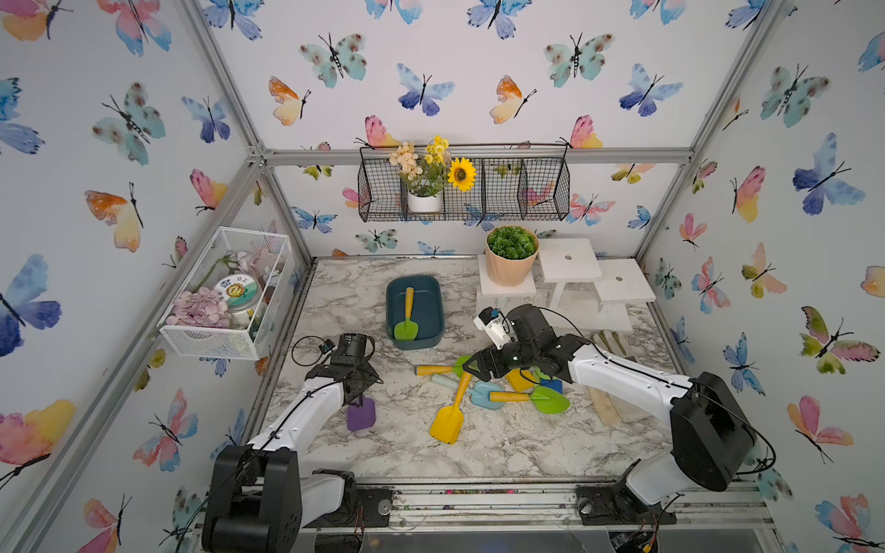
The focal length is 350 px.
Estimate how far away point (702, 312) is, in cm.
94.8
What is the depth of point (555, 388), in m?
0.93
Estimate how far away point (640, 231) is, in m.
1.18
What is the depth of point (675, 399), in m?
0.47
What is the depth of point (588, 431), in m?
0.86
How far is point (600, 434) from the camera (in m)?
0.85
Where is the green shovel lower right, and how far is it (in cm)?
(547, 399), 88.9 cm
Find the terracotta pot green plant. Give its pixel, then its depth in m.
(511, 250), 0.856 m
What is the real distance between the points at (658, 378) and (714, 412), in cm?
8.6
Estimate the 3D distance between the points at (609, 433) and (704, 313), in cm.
42.6
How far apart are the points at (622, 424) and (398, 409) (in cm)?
56.7
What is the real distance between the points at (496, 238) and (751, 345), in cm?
64.2
